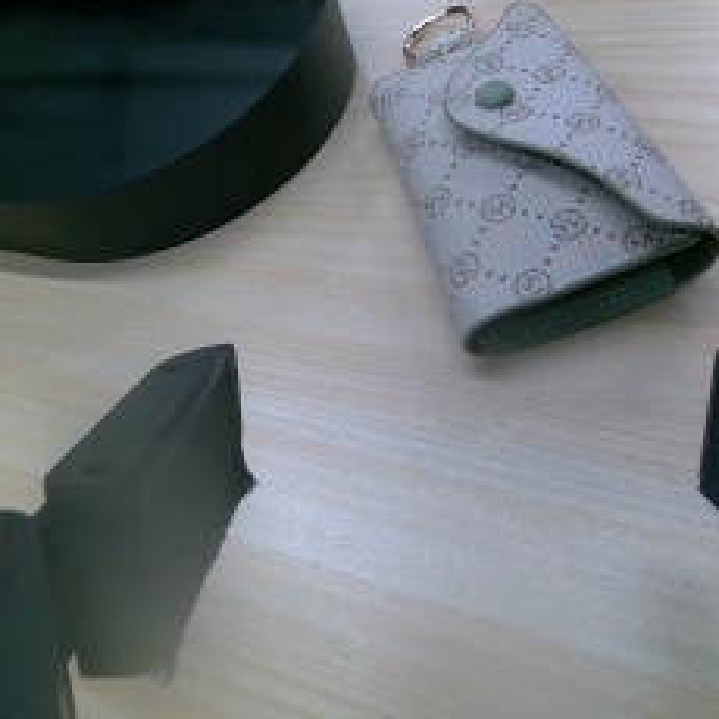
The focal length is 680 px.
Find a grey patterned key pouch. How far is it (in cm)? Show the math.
Location: (570, 232)
Opposite edges: (427, 241), (634, 125)
Size in the image = sqrt((634 - 427)^2 + (241 - 125)^2) = 237 px
Actual size: about 6.0 cm
Distance from the camera = focal length * actual size / size in the image = 680 * 6.0 / 237 = 17.2 cm
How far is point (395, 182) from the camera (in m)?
0.215
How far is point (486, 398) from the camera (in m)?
0.166
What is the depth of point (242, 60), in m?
0.267
